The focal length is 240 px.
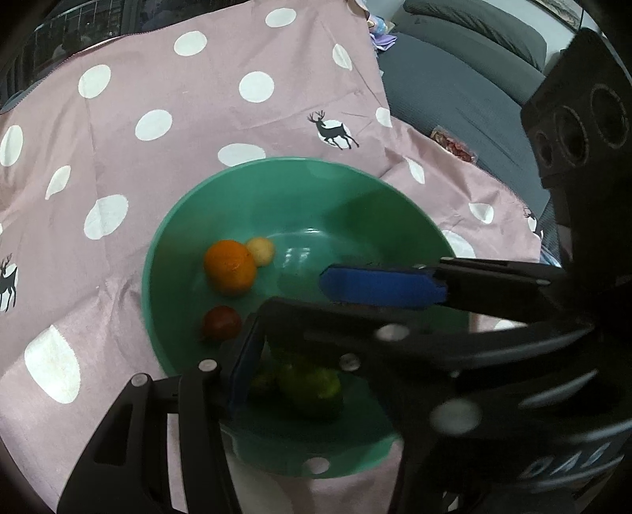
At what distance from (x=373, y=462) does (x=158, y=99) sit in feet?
1.716

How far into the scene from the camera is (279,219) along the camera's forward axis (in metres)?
0.218

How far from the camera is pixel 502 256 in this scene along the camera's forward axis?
0.354 metres

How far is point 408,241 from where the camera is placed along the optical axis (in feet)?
0.655

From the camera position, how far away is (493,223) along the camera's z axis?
1.362ft

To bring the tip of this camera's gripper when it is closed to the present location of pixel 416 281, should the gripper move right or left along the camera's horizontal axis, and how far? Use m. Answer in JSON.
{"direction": "right", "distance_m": 0.044}

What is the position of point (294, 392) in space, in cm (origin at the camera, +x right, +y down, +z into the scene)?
(-1.3, 7.9, 12.7)

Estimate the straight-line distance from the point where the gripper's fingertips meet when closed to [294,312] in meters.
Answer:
0.062

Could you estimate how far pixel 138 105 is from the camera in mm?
270

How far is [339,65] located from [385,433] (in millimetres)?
556

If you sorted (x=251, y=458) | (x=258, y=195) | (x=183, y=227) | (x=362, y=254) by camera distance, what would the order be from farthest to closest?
(x=362, y=254) > (x=258, y=195) > (x=183, y=227) > (x=251, y=458)

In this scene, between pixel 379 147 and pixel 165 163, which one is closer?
pixel 165 163

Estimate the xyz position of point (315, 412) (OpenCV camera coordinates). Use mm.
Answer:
(-1, 93, 126)

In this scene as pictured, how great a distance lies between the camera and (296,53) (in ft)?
1.154

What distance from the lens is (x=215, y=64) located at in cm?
31.7

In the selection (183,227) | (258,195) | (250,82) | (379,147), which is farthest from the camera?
(379,147)

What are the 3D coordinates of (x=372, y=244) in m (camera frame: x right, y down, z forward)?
(0.053, -0.013, 0.229)

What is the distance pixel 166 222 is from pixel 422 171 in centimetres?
47.2

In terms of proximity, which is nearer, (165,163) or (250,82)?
(165,163)

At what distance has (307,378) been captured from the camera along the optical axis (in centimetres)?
12.8

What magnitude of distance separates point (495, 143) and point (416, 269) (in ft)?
1.977

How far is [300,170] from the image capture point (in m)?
0.197

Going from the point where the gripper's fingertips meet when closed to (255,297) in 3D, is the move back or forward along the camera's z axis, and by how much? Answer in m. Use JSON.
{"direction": "forward", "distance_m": 0.060}

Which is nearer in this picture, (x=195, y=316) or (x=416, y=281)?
(x=416, y=281)

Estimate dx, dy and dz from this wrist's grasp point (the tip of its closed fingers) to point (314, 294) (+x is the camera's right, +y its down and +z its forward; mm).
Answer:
(-2, -4, 75)

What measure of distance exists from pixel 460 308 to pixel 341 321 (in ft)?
0.221

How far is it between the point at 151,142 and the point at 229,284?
0.302m
